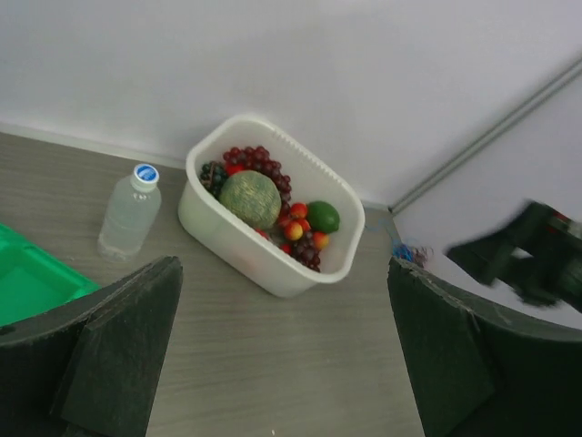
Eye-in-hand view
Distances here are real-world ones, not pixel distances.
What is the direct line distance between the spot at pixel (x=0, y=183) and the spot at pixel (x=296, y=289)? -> 50.7 cm
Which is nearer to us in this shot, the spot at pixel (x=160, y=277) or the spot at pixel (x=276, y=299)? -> the spot at pixel (x=160, y=277)
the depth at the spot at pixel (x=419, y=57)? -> 68.8 cm
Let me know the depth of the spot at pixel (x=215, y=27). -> 56.4 cm
